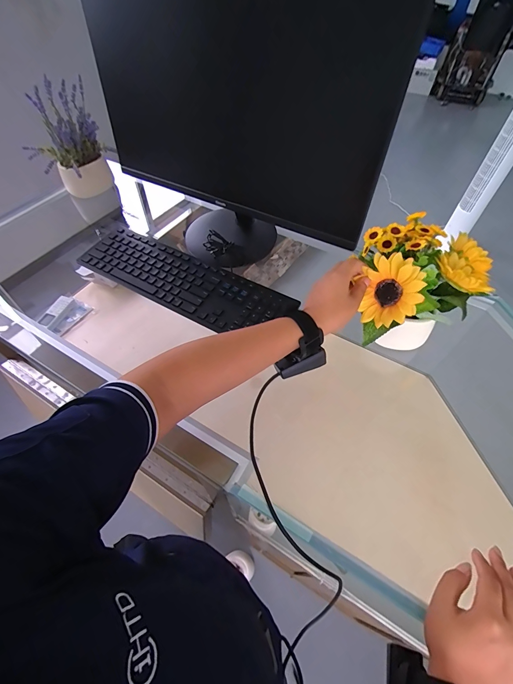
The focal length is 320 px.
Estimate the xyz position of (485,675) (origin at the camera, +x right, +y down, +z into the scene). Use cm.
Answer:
(20.7, 30.2, 28.8)

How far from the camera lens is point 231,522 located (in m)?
1.220

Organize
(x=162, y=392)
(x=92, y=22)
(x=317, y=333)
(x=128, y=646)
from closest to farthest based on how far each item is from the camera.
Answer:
(x=128, y=646) → (x=162, y=392) → (x=317, y=333) → (x=92, y=22)

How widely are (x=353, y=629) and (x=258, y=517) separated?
1.401ft

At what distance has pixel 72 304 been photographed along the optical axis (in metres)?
0.973

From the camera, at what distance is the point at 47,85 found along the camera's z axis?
0.743 metres

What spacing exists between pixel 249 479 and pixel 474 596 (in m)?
0.263

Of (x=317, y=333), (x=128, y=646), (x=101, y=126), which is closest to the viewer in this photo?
(x=128, y=646)

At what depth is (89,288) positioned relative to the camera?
1035 mm

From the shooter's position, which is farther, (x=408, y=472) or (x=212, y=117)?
(x=212, y=117)

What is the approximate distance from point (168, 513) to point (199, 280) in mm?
470

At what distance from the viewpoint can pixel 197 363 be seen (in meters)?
0.349

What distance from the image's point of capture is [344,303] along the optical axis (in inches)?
16.03

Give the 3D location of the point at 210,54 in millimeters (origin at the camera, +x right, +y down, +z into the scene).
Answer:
(-138, -860, 950)

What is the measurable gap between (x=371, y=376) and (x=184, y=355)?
1.564ft

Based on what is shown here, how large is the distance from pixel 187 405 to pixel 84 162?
77.6 centimetres

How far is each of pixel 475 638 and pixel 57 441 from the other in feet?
1.337

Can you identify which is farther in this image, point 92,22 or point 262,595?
point 262,595

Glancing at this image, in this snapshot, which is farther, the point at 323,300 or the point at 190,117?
the point at 190,117

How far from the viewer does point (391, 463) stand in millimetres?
687

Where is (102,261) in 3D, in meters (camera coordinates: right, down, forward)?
(-0.311, -0.164, 0.645)

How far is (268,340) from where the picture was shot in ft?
1.242

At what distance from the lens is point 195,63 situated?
0.935 metres
